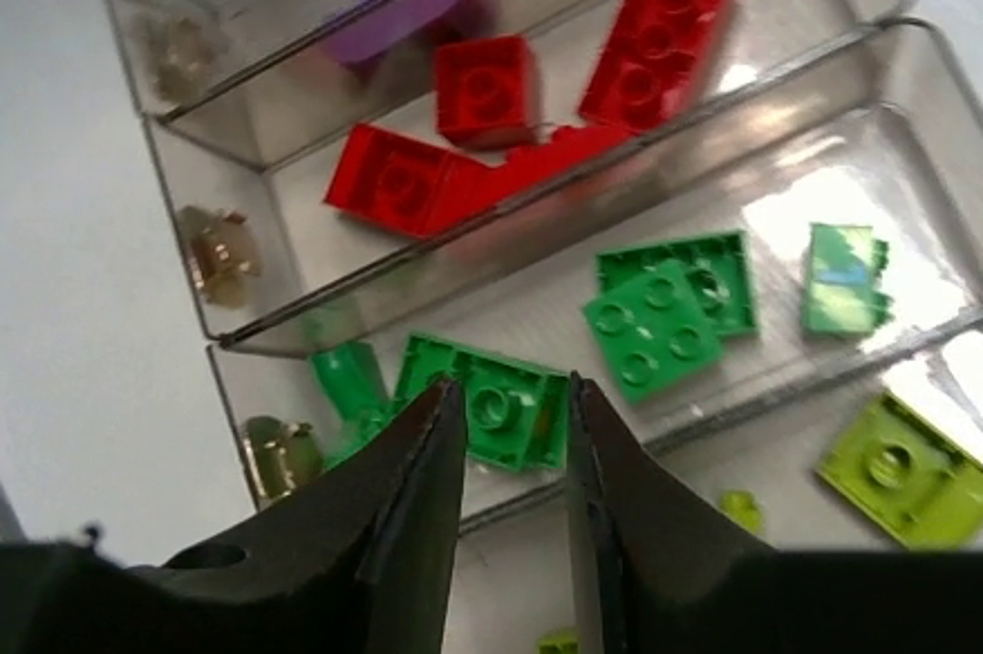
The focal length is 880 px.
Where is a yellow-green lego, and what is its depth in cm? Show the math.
Position in the image: (896, 466)
Edges: (879, 524), (946, 438)
Size in pixels = sqrt((946 - 879)^2 + (524 - 438)^2) = 109 px
True size ≈ 3.2 cm
Depth = focal length * true size / size in pixels = 880 * 3.2 / 109 = 25.8 cm
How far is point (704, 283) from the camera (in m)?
0.276
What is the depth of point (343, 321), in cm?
29.1
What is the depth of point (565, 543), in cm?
29.5
